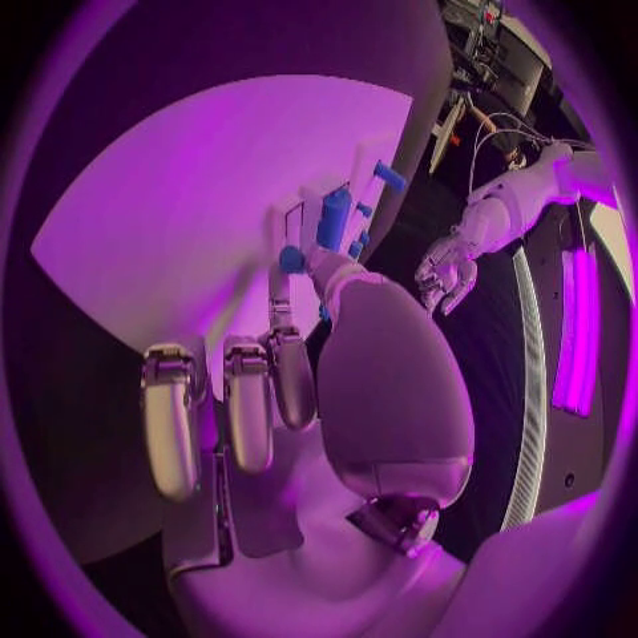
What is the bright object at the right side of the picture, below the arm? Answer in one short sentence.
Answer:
It is a glowing purple light strip.
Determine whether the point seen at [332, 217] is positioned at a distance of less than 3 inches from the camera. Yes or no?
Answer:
No
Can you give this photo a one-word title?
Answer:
Robotics
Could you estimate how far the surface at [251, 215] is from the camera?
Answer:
The distance from the camera to the surface at [251, 215] comes out to 4.1 inches.
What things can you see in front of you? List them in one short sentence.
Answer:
I can see robot fingers, a robotic arm and hand, several blue pieces, a pale panel and a glowing purple light strip.
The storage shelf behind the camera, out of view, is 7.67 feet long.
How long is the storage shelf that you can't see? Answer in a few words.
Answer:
7.67 feet long.
